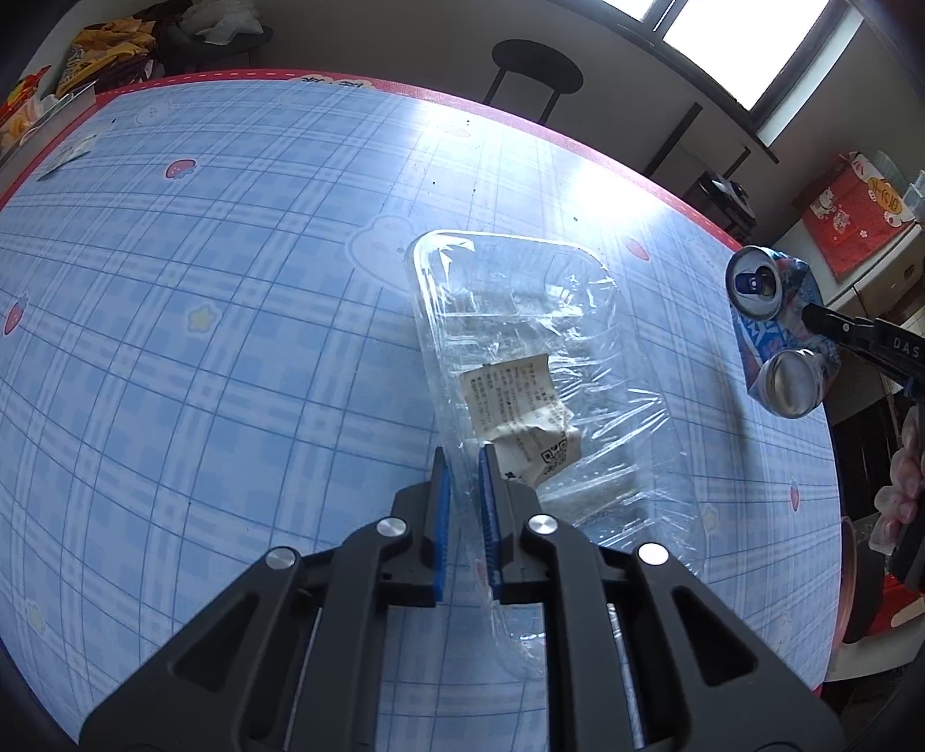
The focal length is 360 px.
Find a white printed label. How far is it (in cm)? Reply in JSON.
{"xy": [512, 400], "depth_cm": 13.8}
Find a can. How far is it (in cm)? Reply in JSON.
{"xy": [753, 277], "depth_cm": 18.5}
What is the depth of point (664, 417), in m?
0.175
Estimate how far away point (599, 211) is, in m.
0.263
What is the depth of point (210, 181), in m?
0.160
